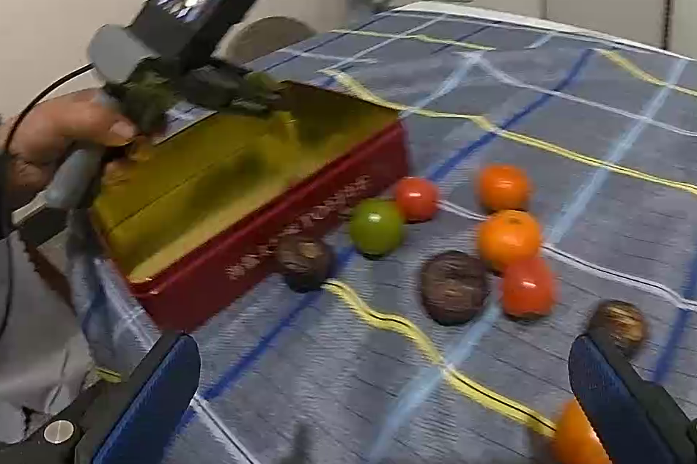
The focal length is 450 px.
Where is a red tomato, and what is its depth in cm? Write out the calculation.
Position in the image: (416, 195)
Edge pixels: (416, 177), (416, 222)
Apparent size = 222 − 177 = 45 px
True size ≈ 3.1 cm
Distance = focal length × true size ÷ apparent size = 450 × 3.1 ÷ 45 = 31.0 cm
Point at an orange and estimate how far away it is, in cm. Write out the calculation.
Position in the image: (510, 234)
Edge pixels: (479, 252), (537, 223)
Apparent size = √((537 − 479)² + (252 − 223)²) = 65 px
True size ≈ 3.9 cm
Distance = focal length × true size ÷ apparent size = 450 × 3.9 ÷ 65 = 27.0 cm
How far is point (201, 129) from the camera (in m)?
0.400
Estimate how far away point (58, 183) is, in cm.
26.4
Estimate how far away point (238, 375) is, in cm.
23.4
